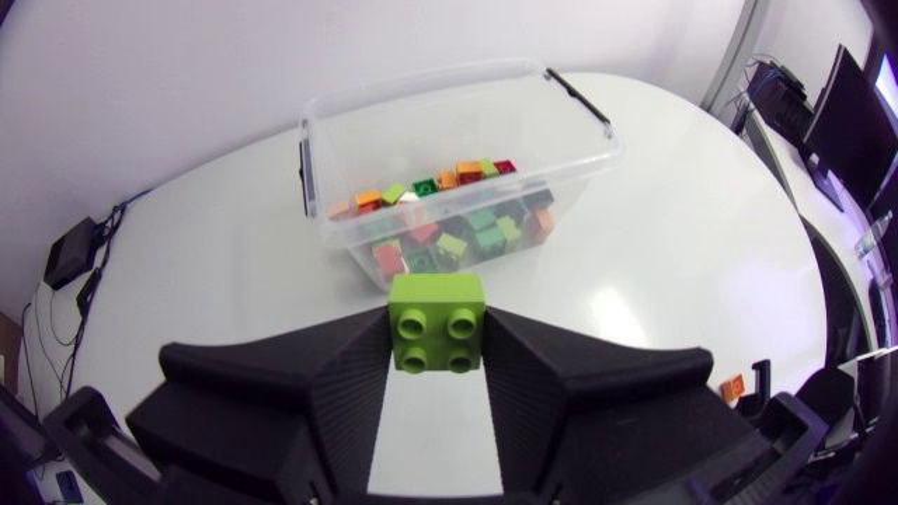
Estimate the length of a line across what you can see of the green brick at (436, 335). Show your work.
Real span ≈ 3.4 cm
Endpoints: (436, 274), (436, 371)
Apparent span = 371 - 274 = 97 px
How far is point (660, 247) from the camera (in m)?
0.39
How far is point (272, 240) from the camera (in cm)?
40.9
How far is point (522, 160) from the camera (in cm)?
44.7
